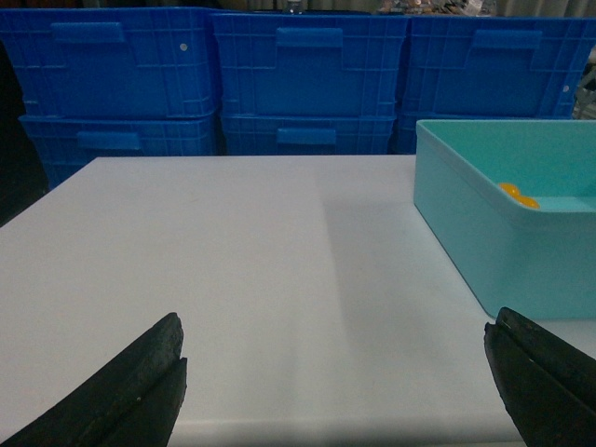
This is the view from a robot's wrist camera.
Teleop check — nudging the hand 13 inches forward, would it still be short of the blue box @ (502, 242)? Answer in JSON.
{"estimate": false}
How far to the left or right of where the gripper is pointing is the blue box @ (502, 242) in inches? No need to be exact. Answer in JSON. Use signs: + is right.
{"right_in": 5}
